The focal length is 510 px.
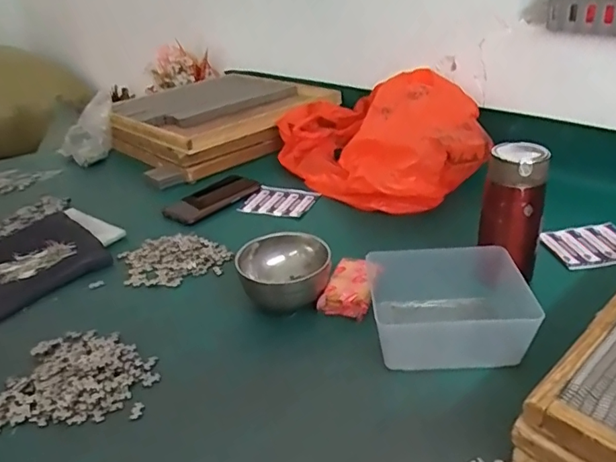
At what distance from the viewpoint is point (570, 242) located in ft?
2.21

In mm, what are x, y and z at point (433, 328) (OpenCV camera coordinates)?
(116, 90, 475)

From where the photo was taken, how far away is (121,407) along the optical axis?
1.600ft

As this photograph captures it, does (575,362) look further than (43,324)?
No

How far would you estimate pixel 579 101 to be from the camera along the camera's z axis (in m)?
0.79

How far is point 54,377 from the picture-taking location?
518 millimetres

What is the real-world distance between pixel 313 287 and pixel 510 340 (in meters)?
0.21

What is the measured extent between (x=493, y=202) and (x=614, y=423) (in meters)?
0.28

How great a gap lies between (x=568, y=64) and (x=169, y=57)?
105.8cm

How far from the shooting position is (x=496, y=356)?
0.49m

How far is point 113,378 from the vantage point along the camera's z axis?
508 millimetres

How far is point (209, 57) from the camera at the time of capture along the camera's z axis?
4.755ft

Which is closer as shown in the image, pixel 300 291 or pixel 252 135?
pixel 300 291

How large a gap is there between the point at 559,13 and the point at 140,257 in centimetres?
70.6

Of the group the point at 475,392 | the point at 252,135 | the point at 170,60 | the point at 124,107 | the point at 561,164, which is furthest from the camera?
the point at 170,60

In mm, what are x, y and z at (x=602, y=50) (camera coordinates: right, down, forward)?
(431, -265, 751)

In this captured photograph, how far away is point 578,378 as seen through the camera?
375 mm

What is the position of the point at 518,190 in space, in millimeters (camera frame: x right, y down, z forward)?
(229, -44, 559)

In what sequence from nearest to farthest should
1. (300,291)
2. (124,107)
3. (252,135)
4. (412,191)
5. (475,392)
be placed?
1. (475,392)
2. (300,291)
3. (412,191)
4. (252,135)
5. (124,107)

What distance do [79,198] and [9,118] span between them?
1658mm

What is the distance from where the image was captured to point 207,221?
828 millimetres

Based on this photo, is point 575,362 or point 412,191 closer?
point 575,362

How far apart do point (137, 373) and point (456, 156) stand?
0.52m
